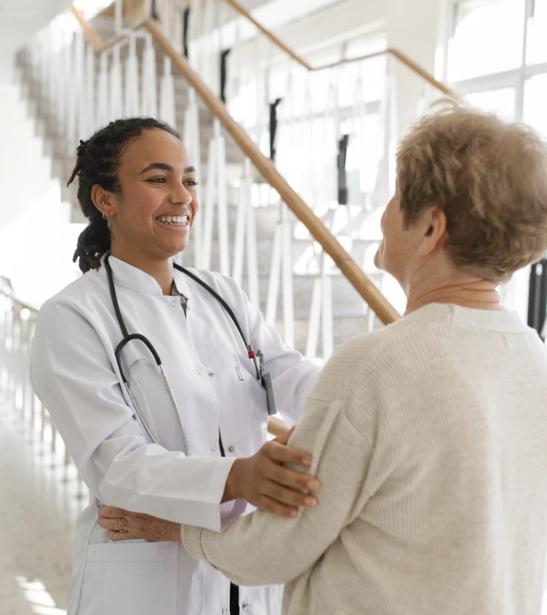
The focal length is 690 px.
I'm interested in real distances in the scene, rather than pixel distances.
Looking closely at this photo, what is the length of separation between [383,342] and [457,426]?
140 mm

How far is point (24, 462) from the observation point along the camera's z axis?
4.50m

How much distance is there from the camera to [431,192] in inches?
36.5

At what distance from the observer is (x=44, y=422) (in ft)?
16.2

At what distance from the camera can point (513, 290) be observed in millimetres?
4648

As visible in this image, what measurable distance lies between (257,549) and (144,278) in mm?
680

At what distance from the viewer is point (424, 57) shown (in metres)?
6.04

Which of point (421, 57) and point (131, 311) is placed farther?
point (421, 57)

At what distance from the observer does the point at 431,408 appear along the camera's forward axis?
34.4 inches

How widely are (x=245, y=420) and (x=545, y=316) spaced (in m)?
3.20

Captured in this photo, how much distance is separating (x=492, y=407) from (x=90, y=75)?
4306 mm

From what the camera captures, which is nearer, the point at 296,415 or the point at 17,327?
the point at 296,415

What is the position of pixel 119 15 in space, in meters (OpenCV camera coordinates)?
(-1.19, -2.24, 5.33)

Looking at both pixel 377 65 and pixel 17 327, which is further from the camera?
pixel 377 65

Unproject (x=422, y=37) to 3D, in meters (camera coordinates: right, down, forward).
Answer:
(1.30, -2.35, 6.04)

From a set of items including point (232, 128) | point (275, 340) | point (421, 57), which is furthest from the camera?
point (421, 57)

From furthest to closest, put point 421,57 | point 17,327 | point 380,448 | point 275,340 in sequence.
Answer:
point 421,57
point 17,327
point 275,340
point 380,448

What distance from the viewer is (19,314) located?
4.73 meters

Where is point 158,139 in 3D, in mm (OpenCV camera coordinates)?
(-251, -368, 1520)

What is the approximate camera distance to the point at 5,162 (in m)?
9.70

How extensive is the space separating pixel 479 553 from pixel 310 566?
0.25 meters

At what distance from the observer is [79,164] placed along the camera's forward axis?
1597mm

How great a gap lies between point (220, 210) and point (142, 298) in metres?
2.06
